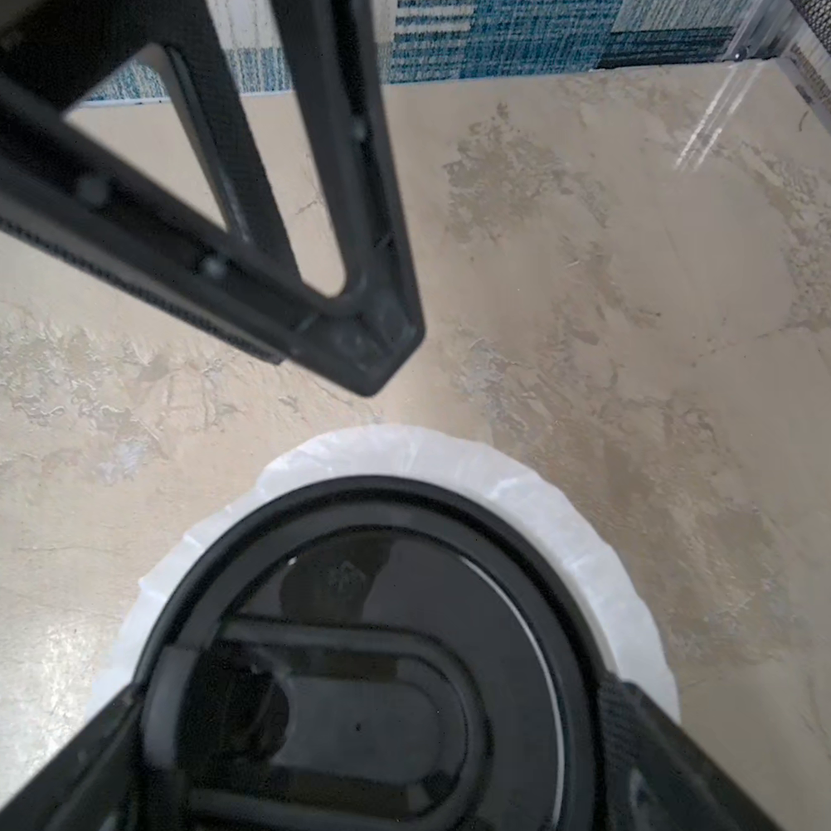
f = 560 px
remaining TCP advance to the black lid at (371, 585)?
roughly 1.7 cm
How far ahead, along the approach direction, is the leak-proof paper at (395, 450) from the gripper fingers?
roughly 5.1 cm
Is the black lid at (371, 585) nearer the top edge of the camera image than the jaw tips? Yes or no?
yes
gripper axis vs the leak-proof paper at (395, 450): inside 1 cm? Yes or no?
no
